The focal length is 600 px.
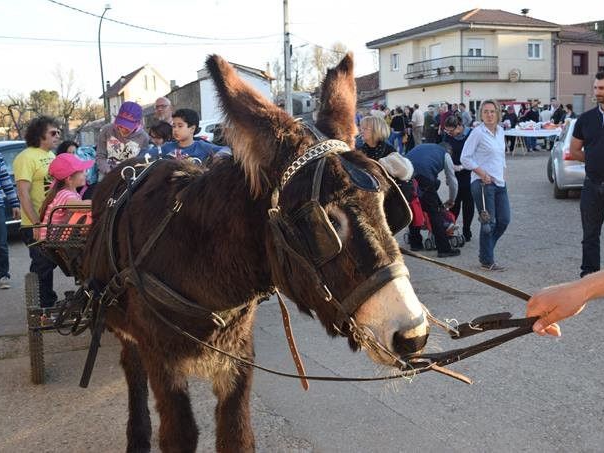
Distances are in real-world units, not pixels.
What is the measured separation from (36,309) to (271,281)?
291 centimetres

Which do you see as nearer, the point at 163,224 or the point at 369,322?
the point at 369,322

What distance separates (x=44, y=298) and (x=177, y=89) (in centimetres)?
5055

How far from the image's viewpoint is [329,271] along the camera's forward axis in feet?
7.01

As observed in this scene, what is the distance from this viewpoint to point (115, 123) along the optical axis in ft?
20.7

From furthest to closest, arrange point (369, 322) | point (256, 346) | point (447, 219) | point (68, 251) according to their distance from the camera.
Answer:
1. point (447, 219)
2. point (256, 346)
3. point (68, 251)
4. point (369, 322)

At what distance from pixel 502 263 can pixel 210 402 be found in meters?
5.13

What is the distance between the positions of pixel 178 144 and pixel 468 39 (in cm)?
4729

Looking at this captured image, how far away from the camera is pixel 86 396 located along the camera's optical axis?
182 inches

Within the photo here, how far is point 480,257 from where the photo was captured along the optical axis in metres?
8.02

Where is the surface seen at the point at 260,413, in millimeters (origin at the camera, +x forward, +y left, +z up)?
(4201, 292, -1317)

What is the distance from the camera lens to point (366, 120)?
26.5 ft

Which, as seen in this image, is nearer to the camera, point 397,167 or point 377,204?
point 377,204

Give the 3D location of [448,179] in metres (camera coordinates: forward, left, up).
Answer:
(8.89, -2.18, 0.70)

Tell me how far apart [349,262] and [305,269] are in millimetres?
190

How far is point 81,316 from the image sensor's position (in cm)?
390

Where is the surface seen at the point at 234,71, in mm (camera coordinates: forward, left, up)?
(2441, 276, 634)

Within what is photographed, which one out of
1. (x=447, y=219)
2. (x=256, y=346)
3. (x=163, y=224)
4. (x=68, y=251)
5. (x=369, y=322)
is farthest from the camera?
(x=447, y=219)

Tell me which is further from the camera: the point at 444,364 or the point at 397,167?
the point at 397,167

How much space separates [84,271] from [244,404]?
1550 millimetres

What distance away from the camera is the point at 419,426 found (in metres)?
3.90

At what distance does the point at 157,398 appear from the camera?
2.97m

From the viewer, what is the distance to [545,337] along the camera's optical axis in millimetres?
5382
